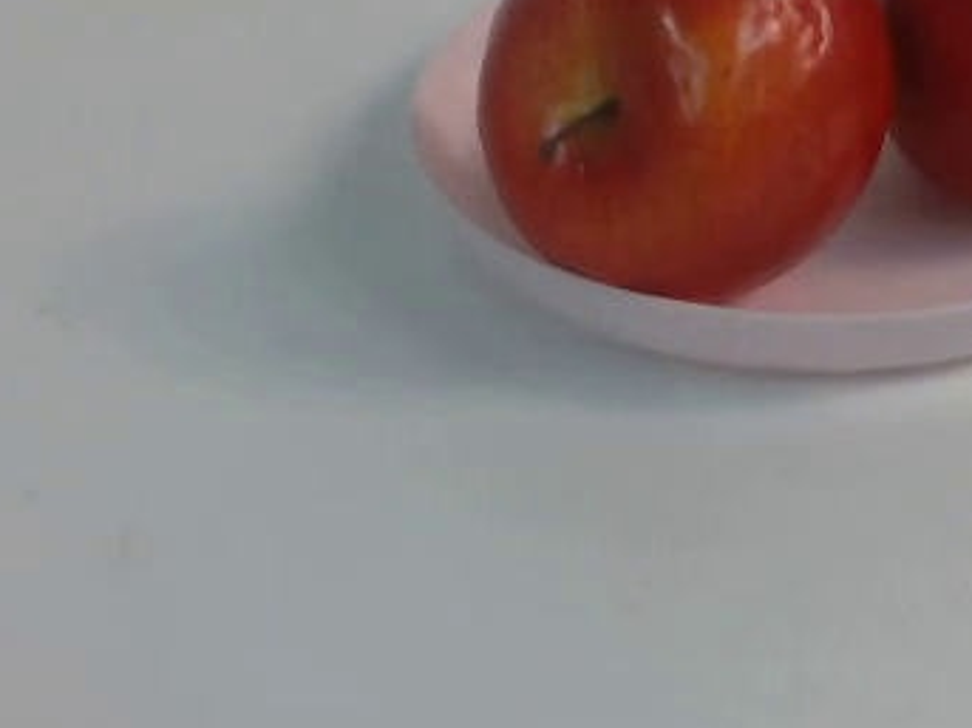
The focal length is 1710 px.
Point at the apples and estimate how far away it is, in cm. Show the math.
Location: (690, 86)
Edge pixels: (495, 24), (879, 152)
Size in pixels = sqrt((879 - 495)**2 + (152 - 24)**2) = 405 px
True size ~ 7.7 cm
Distance from the camera = focal length * true size / size in pixels = 1710 * 7.7 / 405 = 32.5 cm
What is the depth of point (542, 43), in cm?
31.8
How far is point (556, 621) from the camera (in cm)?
30.3
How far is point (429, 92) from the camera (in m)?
0.412
